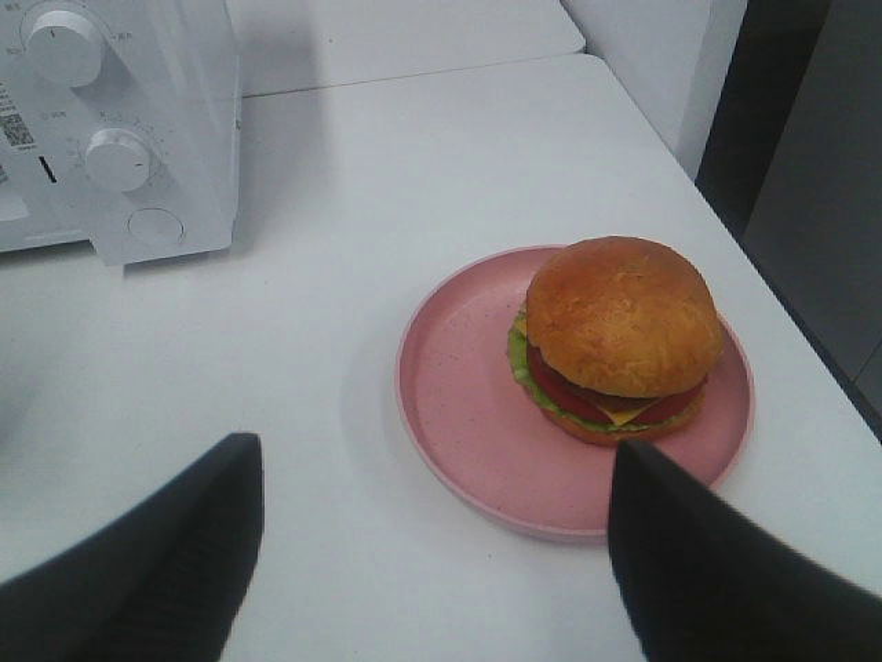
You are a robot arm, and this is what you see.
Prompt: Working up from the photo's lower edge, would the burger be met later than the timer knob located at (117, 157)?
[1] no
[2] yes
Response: [1]

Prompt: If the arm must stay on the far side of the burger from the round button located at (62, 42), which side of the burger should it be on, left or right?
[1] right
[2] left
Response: [1]

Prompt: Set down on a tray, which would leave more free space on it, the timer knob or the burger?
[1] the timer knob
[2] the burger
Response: [1]

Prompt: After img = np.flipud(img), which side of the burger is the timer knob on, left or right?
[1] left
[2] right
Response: [1]

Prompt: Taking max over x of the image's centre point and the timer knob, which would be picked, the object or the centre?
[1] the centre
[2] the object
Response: [1]

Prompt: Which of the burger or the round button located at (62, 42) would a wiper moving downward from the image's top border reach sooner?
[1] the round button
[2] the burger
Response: [1]

